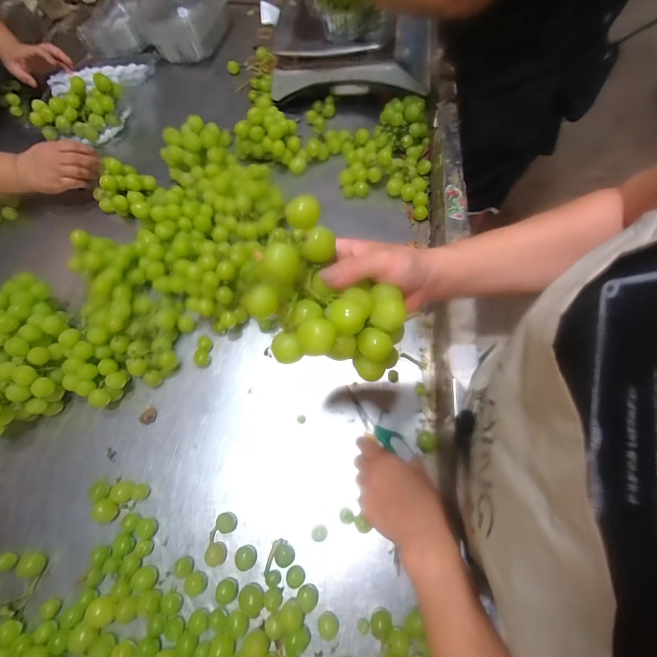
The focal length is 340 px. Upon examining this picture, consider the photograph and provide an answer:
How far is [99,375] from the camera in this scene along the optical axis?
487mm

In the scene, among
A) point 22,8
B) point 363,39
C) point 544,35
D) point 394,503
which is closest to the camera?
point 394,503

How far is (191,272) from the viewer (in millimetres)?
489

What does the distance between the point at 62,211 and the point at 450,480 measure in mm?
826

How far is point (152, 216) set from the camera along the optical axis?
0.58 m

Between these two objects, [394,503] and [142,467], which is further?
[142,467]

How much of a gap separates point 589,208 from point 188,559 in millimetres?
570

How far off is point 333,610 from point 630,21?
0.97 metres

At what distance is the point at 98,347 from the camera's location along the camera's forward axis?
0.50 metres

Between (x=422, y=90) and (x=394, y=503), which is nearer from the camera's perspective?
(x=394, y=503)

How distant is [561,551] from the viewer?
0.14m

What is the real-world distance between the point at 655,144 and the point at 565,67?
1.83 meters

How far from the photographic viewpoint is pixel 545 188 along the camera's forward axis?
5.599ft

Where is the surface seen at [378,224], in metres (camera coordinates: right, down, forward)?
(0.091, -0.192, 0.629)

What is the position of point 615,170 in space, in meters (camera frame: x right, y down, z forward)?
(1.462, -0.806, 1.740)

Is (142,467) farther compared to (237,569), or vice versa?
(142,467)

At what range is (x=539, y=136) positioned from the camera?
2.306 ft

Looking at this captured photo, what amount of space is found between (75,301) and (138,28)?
659mm

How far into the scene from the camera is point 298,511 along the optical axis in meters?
0.45

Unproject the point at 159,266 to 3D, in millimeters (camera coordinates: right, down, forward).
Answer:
(-275, -100, 556)

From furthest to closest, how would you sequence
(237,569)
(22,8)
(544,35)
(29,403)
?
(22,8), (544,35), (29,403), (237,569)

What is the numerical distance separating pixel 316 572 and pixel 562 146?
218.6 centimetres

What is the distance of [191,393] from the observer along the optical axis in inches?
20.08
